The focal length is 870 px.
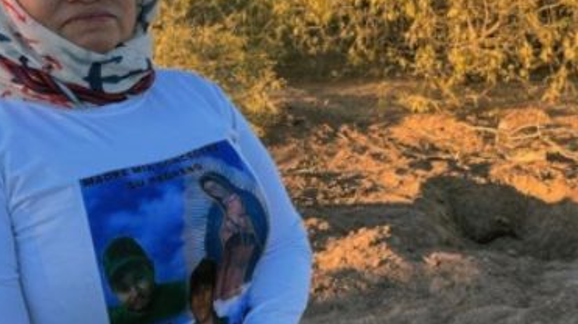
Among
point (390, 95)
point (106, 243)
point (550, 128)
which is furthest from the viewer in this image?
point (390, 95)

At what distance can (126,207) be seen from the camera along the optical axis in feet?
4.32

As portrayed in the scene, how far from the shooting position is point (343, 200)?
18.7 feet

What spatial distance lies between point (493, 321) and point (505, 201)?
2038 mm

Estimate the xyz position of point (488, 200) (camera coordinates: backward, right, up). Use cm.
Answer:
(-587, 136, -26)

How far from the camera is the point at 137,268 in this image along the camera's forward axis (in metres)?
1.33

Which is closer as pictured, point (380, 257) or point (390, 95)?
point (380, 257)

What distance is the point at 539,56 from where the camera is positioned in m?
7.70

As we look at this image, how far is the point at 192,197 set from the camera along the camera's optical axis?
4.61 ft

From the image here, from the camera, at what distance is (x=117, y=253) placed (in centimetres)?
131

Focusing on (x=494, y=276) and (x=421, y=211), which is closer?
(x=494, y=276)

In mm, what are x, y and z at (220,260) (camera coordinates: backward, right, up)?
(-1467, -115, -167)

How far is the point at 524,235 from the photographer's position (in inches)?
219

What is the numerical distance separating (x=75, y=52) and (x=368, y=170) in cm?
496

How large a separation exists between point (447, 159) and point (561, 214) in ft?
3.81

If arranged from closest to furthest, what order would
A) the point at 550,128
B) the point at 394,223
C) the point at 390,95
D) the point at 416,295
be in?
the point at 416,295 → the point at 394,223 → the point at 550,128 → the point at 390,95

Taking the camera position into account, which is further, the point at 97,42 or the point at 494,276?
the point at 494,276

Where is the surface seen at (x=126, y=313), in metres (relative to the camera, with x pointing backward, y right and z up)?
(-1.34, -0.25, -0.23)

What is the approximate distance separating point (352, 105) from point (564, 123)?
2.01m

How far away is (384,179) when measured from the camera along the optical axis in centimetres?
601

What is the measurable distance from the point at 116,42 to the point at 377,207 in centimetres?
413

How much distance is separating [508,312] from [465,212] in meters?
1.84

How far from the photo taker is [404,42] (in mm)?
8490
